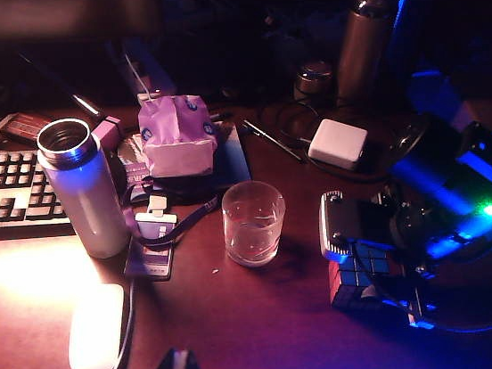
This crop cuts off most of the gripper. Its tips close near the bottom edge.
Checking: how far is the cube from my camera right now in centimeters? -> About 45.4 centimeters.
How far away along the pointing direction is the cup from the gripper fingertips in centimeters? -> About 38.4 centimeters.
L/R offset to the cup from the tips in centimeters? -> 5.0 centimeters right.
The cube sits on which side of the fingers, left or right? -> Right.
